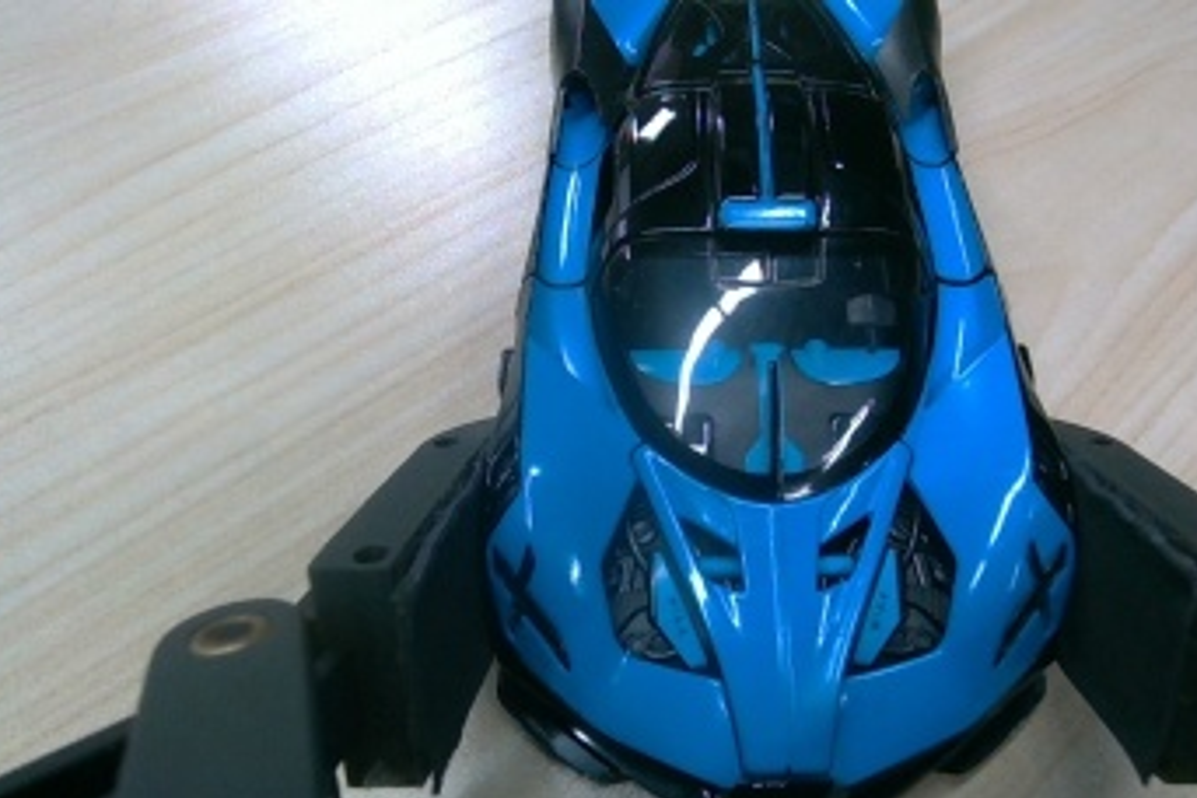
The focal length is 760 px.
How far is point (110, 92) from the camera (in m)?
0.158
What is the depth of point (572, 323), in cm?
8.6
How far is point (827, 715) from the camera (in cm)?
7.0
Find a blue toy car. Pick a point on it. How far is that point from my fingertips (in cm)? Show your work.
Where the fingertips would meet: pixel (755, 471), depth ≈ 11.4 cm
Blue toy car: pixel (778, 561), depth ≈ 7.5 cm
Forward = object depth − fingertip depth = 7.5 − 11.4 = -3.9 cm
Right of the fingertips ≈ -0.1 cm
Down from the fingertips ≈ 0.6 cm
Distance = √(forward² + right² + down²) = √((-3.9)² + (-0.1)² + 0.6²) = 3.9 cm
